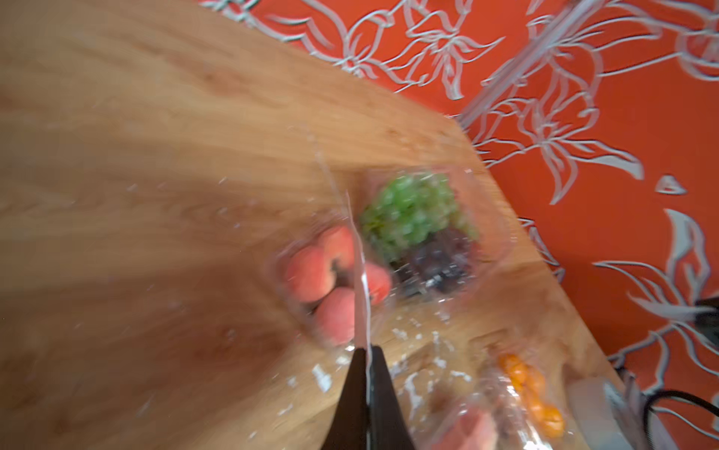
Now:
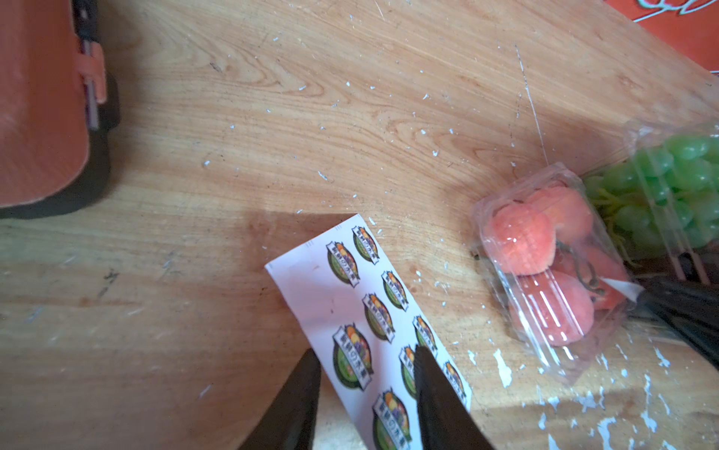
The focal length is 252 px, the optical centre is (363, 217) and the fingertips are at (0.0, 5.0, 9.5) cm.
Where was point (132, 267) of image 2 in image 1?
out of view
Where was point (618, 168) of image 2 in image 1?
[374, 202]
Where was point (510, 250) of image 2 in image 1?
[298, 286]
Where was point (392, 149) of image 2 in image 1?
[189, 233]
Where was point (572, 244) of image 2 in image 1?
[348, 264]
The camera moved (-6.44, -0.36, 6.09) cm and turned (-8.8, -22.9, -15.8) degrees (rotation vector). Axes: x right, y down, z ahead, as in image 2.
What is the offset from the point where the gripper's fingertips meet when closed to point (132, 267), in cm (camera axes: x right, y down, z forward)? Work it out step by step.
Same point in image 1: out of view, so can't triangulate
Depth by eye ~ 11.0 cm
Right of the camera ~ -10.1 cm
Down from the camera ~ 2.0 cm
Offset = (right, down, depth) - fingertips = (-10.1, 2.0, 11.0) - (0.0, 5.0, 9.5) = (-10.1, -3.0, 1.5) cm
Between the fingers? no
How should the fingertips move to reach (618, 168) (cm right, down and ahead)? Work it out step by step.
Same point in image 1: (374, 202)
Lens distortion: small
With the camera's turn undone = (374, 202) rotated by (8.8, 22.9, 15.8) degrees = (493, 178)
Disparity in x = 493 - 618 = -125 px
Pixels from centre = 493 - 363 = 130 px
Depth = (focal length * move right - pixels from centre * move ahead) / disparity = (252 * (-6.44) - 130 * 6.09) / (-125) = (-1622.88 - 791.7) / (-125) = -2414.58 / (-125) = 19.3 cm
Right of the camera ~ 19.6 cm
Down from the camera ~ -3.5 cm
Offset = (right, down, depth) - fingertips = (19.6, -3.5, 19.3) - (0.0, 5.0, 9.5) = (19.6, -8.5, 9.8) cm
Between the fingers? no
